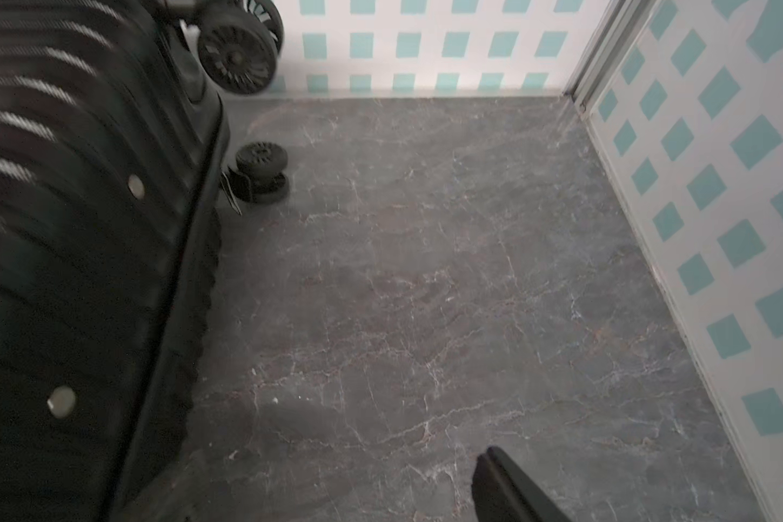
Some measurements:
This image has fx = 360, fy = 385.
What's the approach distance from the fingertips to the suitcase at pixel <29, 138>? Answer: 9.5 cm
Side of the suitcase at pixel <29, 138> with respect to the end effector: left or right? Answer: left
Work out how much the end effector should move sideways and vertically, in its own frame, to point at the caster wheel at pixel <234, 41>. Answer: left 7.2 cm; up 10.9 cm
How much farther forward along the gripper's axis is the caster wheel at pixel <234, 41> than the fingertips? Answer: 21.5 cm
